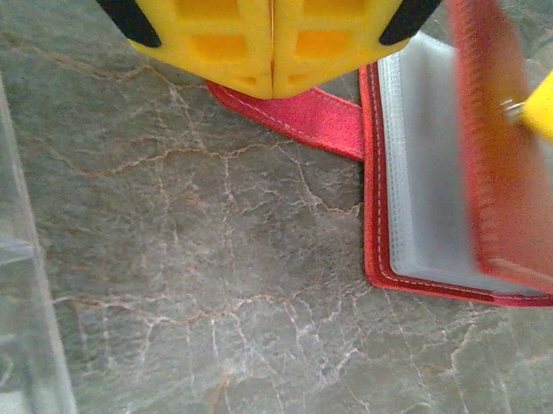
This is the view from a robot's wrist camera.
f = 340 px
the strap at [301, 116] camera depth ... 101mm
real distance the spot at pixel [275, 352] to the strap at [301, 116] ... 66mm
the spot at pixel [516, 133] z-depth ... 97mm
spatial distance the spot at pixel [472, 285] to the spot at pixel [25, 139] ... 127mm
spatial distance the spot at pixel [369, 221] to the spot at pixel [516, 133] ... 49mm
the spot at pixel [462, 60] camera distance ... 94mm
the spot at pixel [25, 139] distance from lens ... 71mm
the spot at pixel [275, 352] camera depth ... 83mm
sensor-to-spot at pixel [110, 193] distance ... 76mm
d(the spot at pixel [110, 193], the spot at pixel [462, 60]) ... 100mm
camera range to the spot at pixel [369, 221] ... 102mm
